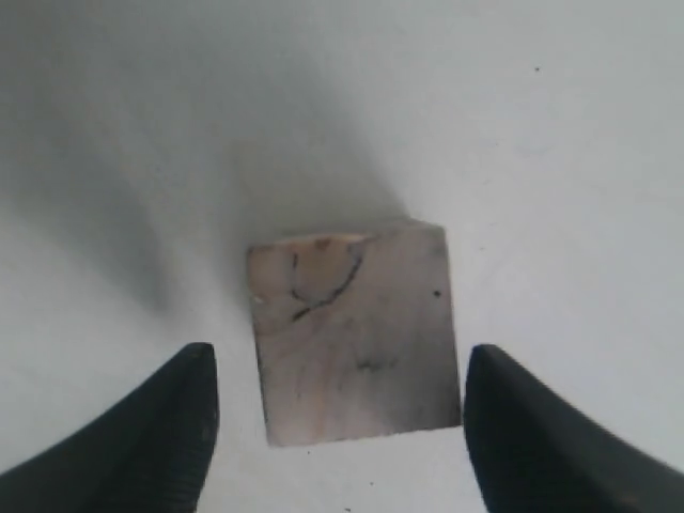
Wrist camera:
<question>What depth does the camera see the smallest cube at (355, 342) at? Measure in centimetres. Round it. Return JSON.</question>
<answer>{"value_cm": 10}</answer>
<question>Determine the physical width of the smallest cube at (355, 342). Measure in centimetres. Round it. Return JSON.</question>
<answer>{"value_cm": 4}</answer>
